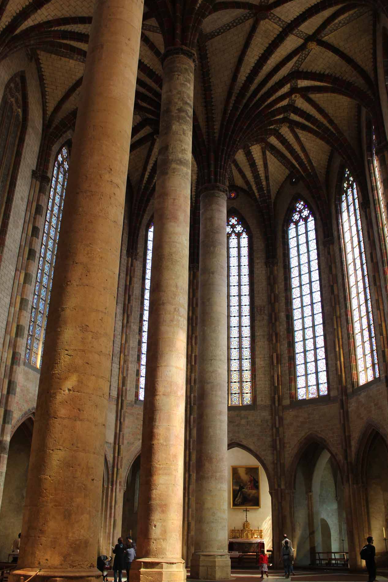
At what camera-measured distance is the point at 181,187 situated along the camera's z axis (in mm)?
12895

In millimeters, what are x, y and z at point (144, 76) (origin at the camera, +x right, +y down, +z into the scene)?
(-1785, -7789, 21147)

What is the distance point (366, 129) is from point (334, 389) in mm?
10258

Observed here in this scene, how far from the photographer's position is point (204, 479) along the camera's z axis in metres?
15.2

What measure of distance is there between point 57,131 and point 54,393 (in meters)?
17.3

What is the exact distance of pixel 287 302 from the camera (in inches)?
1034

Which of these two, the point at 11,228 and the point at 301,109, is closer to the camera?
the point at 11,228

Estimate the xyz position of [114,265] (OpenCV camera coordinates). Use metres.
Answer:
(-0.96, -0.31, 7.11)

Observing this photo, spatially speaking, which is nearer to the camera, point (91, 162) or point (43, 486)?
point (43, 486)

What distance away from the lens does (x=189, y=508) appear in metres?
23.0

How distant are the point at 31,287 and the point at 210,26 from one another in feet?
34.3

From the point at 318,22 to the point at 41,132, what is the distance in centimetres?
1049

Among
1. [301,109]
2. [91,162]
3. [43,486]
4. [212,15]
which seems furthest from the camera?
[301,109]

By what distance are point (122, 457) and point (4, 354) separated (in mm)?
8134

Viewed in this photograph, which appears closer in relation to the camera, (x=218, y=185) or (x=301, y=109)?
(x=218, y=185)

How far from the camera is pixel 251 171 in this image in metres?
27.2

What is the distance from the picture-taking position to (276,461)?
78.7ft

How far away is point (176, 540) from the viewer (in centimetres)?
1027

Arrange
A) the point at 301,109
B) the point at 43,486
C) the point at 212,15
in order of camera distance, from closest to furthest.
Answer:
the point at 43,486 → the point at 212,15 → the point at 301,109

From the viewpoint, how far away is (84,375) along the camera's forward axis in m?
6.37

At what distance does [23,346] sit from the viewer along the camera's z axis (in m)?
18.6

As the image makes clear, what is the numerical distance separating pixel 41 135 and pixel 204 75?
6303 mm

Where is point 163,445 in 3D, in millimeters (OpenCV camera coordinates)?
(-560, 2812, 10673)
